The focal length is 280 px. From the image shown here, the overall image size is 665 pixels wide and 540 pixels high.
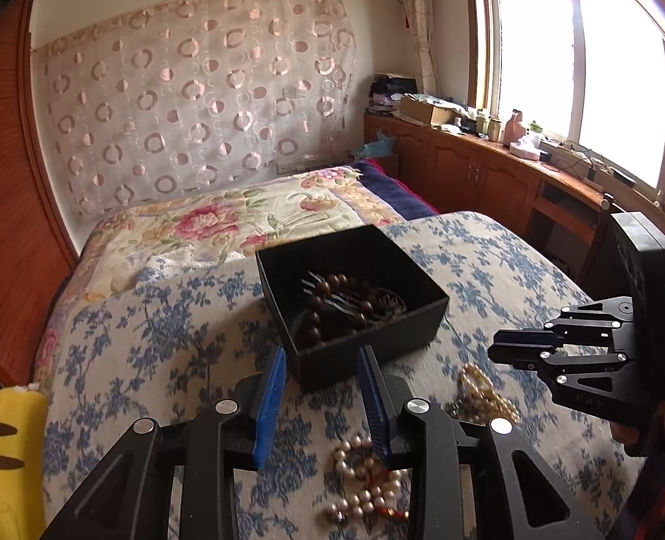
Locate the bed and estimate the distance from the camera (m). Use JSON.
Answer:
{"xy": [149, 338], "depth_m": 0.239}

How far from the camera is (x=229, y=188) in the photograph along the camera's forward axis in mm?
1938

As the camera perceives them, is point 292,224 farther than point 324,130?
No

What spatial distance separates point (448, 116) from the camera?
149.4cm

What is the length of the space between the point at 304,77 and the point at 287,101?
0.732 ft

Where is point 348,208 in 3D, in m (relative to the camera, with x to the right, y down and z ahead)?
(0.062, -0.242, 1.085)

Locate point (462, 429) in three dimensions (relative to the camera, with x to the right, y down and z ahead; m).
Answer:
(0.038, 0.045, 0.064)

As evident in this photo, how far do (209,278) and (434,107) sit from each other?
1.701 meters

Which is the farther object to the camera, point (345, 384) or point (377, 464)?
point (345, 384)

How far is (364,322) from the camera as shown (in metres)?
0.229

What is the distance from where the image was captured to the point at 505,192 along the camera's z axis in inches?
46.96

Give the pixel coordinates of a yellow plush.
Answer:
(3, 465)

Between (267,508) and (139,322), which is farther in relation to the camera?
(139,322)

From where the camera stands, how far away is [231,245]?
88.8 centimetres

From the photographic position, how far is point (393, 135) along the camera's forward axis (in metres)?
1.830

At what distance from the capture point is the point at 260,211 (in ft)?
3.579

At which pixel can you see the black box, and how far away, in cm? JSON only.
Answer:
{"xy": [419, 319], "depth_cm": 20.2}

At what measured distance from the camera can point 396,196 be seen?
1182 mm

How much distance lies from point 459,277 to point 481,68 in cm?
195.2

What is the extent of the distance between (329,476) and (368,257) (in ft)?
0.725
